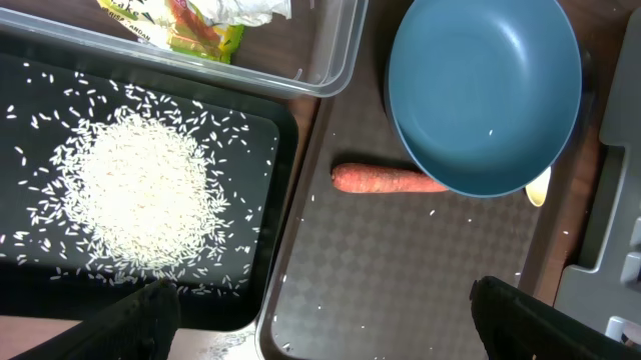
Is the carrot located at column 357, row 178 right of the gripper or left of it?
right
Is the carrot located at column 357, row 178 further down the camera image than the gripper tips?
no
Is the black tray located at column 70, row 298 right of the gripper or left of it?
left
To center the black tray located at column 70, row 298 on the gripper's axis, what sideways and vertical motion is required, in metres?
left: 0.198 metres; down: 0.123 metres
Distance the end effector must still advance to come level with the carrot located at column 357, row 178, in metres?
about 0.188 metres
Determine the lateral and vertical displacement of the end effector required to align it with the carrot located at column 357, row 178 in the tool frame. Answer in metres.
right: 0.030 metres; down: 0.052 metres
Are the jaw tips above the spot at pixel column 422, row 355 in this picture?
yes
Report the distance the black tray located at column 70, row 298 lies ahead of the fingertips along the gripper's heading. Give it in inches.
about 4.5 inches
